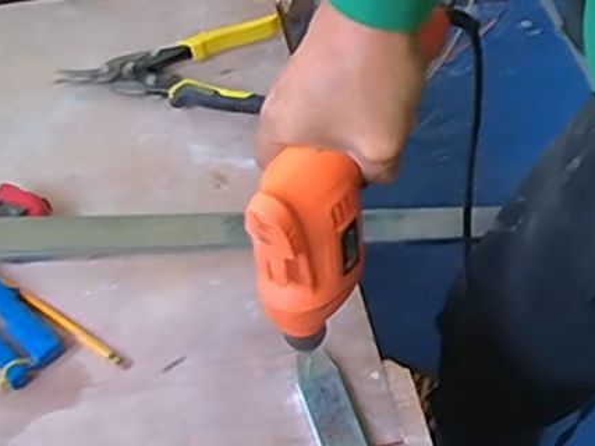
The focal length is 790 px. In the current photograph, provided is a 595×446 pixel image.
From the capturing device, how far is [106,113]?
829mm

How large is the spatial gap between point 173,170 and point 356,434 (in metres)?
0.322

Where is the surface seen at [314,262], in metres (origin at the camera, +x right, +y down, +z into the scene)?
(0.010, 0.024, 0.478)

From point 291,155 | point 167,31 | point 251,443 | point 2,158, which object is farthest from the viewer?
point 167,31

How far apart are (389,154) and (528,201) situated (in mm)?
311

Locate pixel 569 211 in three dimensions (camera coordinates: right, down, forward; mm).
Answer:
(215, -9, 620)

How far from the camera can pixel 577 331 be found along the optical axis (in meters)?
0.655

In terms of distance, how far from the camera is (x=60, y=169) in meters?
0.789

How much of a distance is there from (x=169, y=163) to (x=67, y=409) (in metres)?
0.263

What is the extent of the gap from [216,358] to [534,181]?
31.7 centimetres

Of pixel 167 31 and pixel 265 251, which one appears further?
pixel 167 31

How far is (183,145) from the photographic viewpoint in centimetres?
80.6

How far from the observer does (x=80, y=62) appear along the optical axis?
0.862 m

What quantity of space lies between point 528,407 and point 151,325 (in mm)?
460

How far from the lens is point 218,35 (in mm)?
854

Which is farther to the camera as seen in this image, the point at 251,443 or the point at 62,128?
the point at 62,128

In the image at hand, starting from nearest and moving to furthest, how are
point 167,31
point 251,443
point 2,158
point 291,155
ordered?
point 291,155 → point 251,443 → point 2,158 → point 167,31

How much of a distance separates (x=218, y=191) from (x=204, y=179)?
0.019 meters

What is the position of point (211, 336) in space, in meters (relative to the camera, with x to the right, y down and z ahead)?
(-0.075, 0.098, 0.680)

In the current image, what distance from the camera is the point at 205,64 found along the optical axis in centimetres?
86.0

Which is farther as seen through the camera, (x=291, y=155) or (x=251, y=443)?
(x=251, y=443)

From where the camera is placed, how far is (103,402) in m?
0.649

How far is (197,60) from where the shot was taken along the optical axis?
85.9 cm
